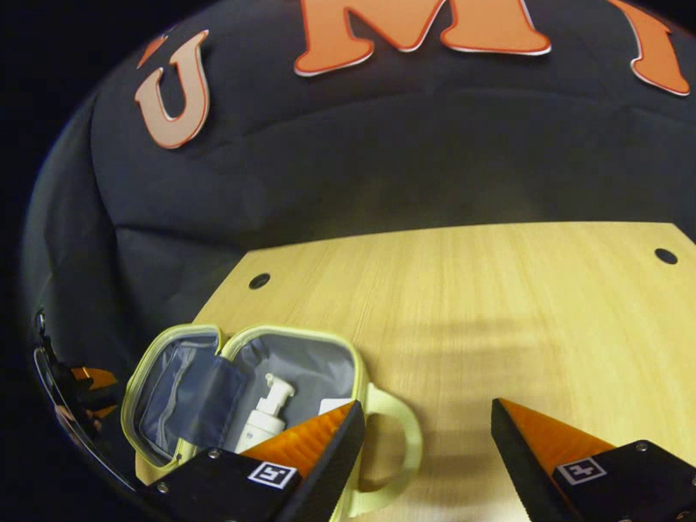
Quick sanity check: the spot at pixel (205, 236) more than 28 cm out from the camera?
Yes
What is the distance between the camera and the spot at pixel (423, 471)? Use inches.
Somewhere near 7.8 in.
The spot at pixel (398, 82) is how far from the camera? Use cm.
Looks like 32.3 cm.
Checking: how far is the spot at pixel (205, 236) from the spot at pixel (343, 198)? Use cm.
I'd say 42.2 cm.
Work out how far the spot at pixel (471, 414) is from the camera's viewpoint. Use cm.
Somewhere near 23.5 cm.
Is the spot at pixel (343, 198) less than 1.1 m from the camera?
Yes
